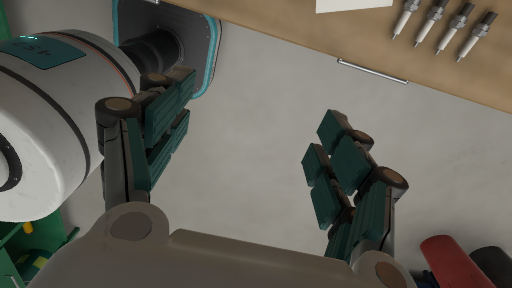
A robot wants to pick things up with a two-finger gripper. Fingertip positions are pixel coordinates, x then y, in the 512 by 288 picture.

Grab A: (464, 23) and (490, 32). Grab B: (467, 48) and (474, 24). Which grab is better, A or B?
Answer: A

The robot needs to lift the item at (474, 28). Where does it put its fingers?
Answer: [[461, 32], [480, 40]]

